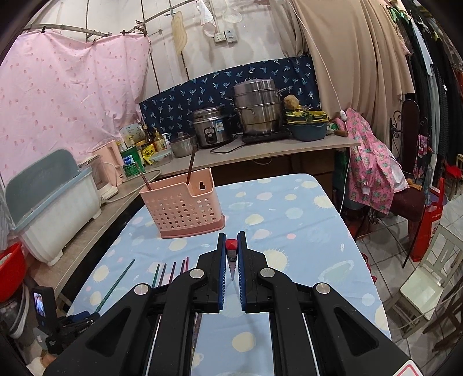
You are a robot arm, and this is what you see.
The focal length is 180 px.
Please work out how wide the rice cooker is. Reply in plain English.
Answer:
Around 0.224 m across.
Which has more distance from the camera: the rice cooker or the pink perforated utensil holder? Reply in plain English.
Answer:
The rice cooker, it's more distant.
